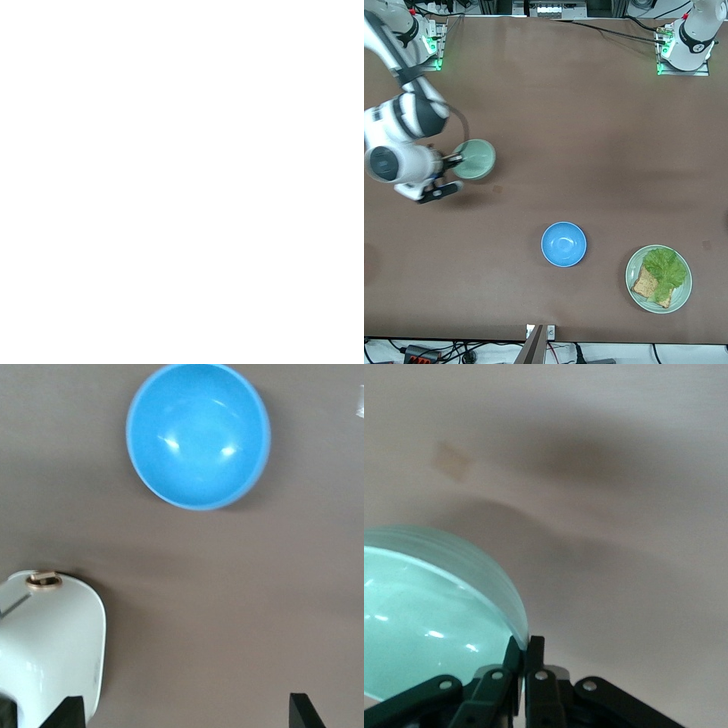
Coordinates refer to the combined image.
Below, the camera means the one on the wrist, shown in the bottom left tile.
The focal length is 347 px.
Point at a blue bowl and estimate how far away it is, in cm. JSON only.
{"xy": [196, 433], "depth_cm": 37.1}
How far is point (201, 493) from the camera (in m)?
0.370
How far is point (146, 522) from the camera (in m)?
0.416
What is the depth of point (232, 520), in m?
0.411
